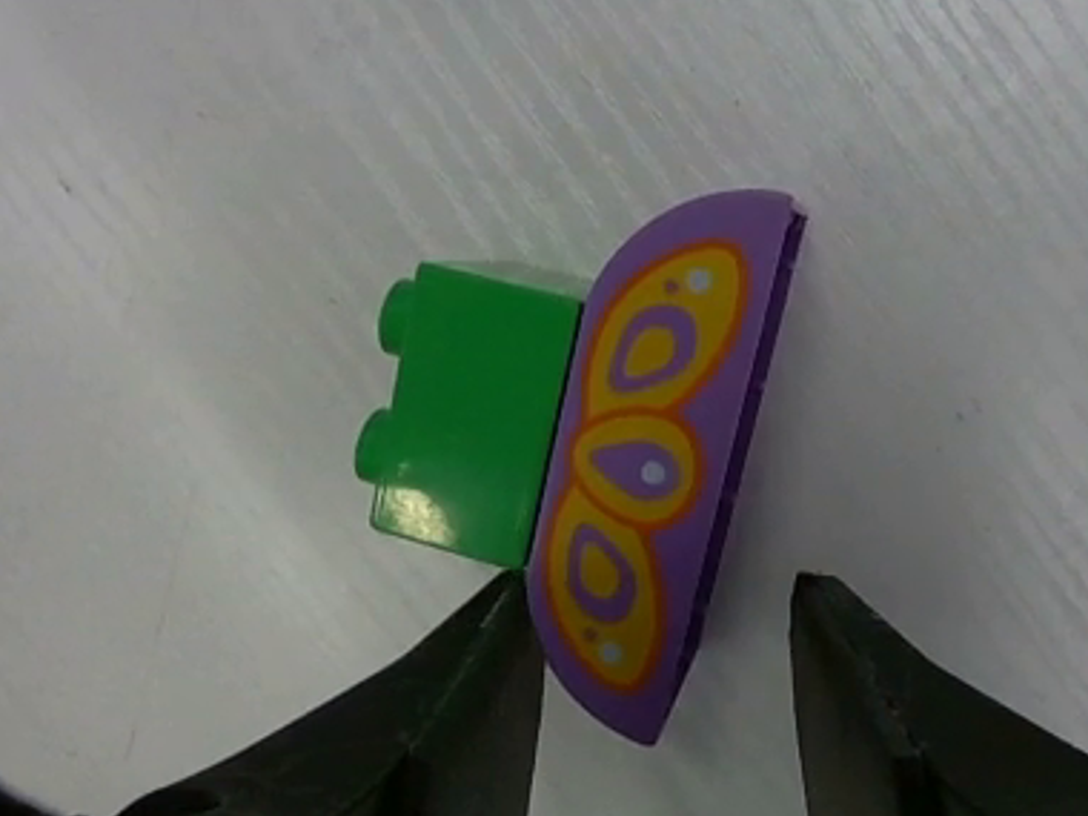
The green brick at <453, 456> is approximately 0.02 metres in width.
From one end to the other, the green brick at <453, 456> is roughly 0.03 metres.
